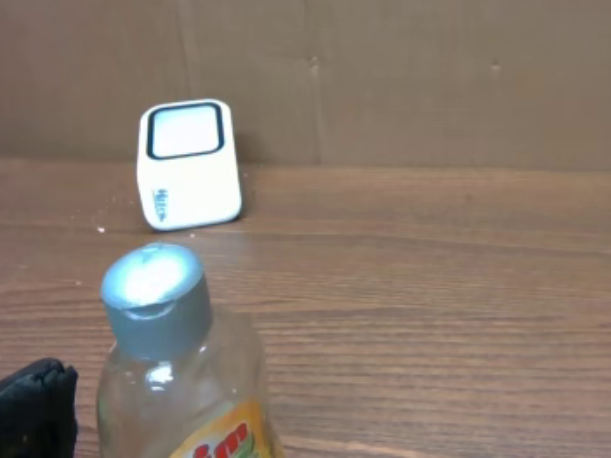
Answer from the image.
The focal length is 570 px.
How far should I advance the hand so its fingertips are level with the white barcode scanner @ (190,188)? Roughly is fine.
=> About 39 cm along the axis.
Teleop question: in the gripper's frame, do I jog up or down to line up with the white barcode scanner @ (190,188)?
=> The gripper should go down.
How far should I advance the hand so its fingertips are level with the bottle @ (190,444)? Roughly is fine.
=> About 6 cm along the axis.
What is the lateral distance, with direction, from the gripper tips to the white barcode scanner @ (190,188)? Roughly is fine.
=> About 17 cm to the left.
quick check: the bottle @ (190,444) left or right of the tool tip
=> The bottle @ (190,444)? left.
